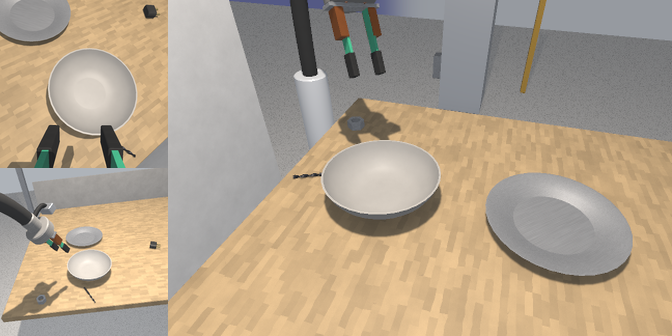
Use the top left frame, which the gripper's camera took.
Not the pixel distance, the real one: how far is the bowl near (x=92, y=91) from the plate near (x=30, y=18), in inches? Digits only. 10.6
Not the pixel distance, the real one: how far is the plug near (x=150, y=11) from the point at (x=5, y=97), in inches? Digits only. 19.3
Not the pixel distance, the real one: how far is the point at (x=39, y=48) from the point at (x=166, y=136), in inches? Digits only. 15.1
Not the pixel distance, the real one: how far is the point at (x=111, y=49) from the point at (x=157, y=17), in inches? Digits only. 9.0
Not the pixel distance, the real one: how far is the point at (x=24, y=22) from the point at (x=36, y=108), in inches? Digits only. 9.5
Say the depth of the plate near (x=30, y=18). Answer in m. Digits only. 0.373
